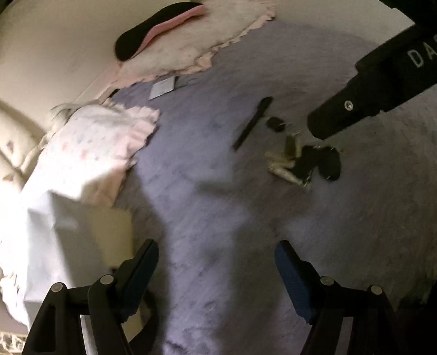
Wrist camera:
The range from the camera to the long black stick at (253, 123) is 312 millimeters.
The range from the camera to the carpet at (213, 213) is 259 millimeters.
The range from the camera to the white bag at (60, 243) is 136 millimeters.
